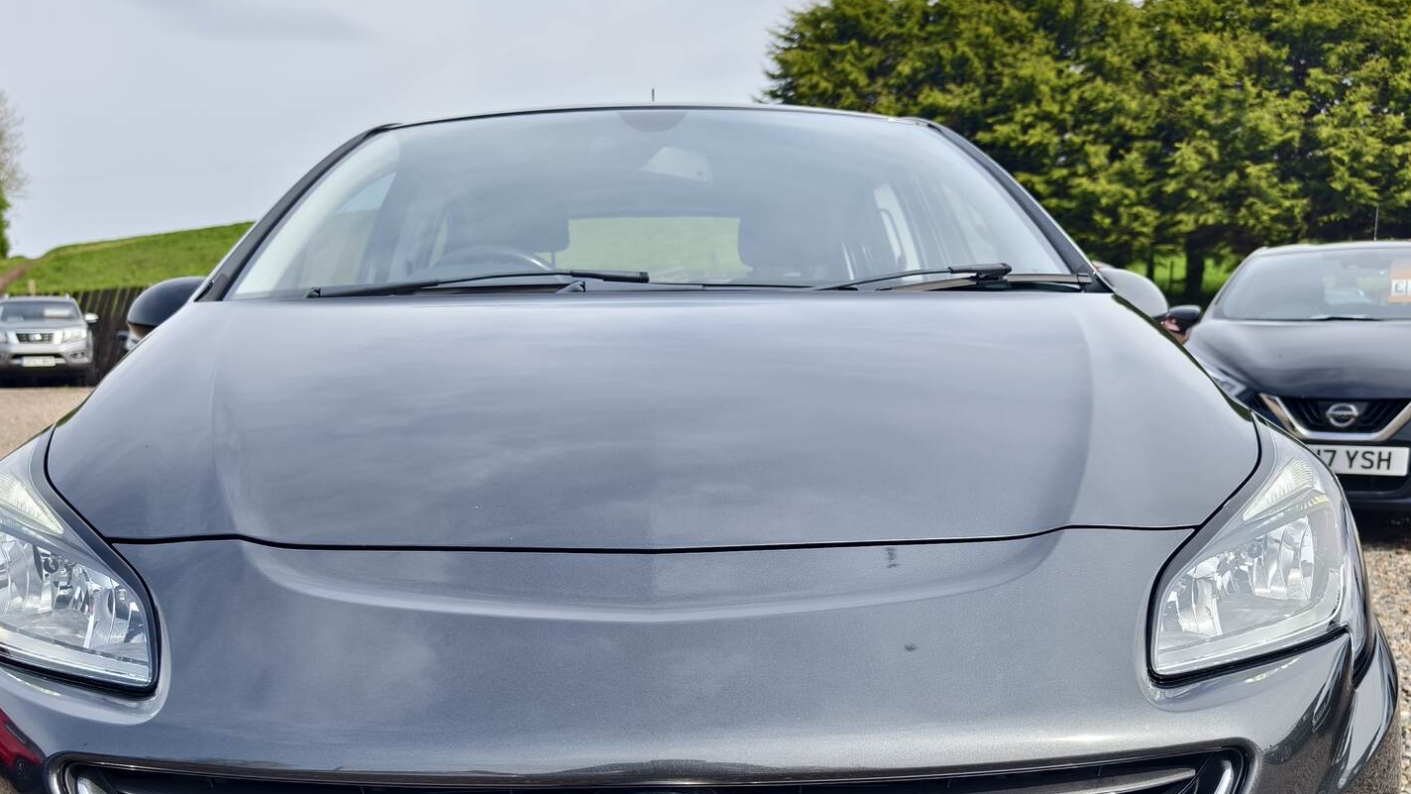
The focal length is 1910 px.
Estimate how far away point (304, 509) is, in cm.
205.2
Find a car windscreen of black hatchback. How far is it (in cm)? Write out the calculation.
Pixel: (648, 200)
Endpoints: (271, 235), (1014, 200)
Span in pixels = sqrt((1014 - 271)**2 + (235 - 200)**2) = 744 px
True span ~ 119.7 cm
Distance from the camera = focal length * true span / span in pixels = 1910 * 119.7 / 744 = 307.3 cm
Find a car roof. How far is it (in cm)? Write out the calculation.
Pixel: (654, 107)
Endpoints: (373, 130), (923, 119)
Span in pixels = sqrt((923 - 373)**2 + (130 - 119)**2) = 550 px
True span ~ 99.9 cm
Distance from the camera = focal length * true span / span in pixels = 1910 * 99.9 / 550 = 346.9 cm
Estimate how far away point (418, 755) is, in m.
1.77
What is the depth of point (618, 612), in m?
1.86
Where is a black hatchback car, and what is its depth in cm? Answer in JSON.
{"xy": [654, 724], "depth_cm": 177.4}
